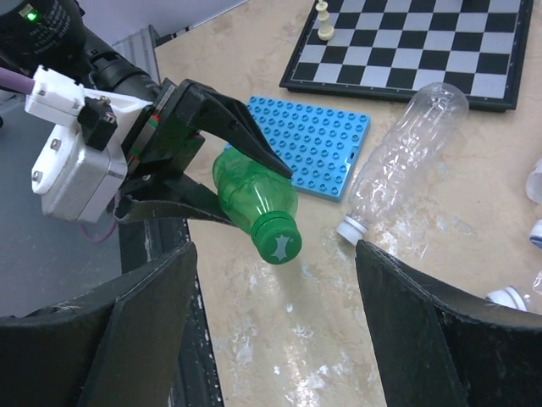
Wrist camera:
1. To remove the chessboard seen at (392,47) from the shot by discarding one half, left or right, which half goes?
Right
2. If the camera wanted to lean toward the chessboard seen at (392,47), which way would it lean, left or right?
Right
